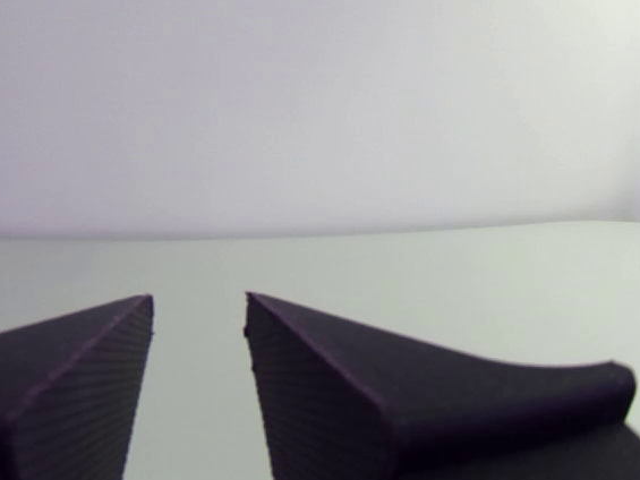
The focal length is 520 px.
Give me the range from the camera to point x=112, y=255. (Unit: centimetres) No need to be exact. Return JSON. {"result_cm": 68}
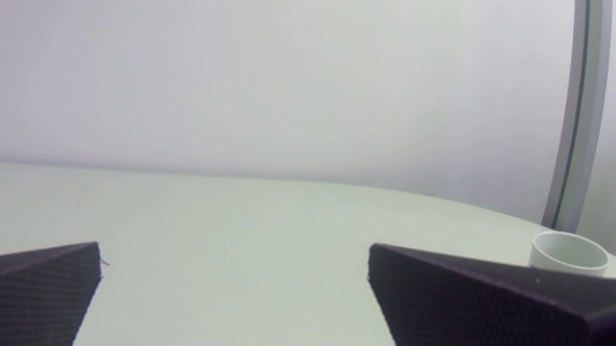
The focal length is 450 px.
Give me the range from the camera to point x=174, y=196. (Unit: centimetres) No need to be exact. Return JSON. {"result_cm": 67}
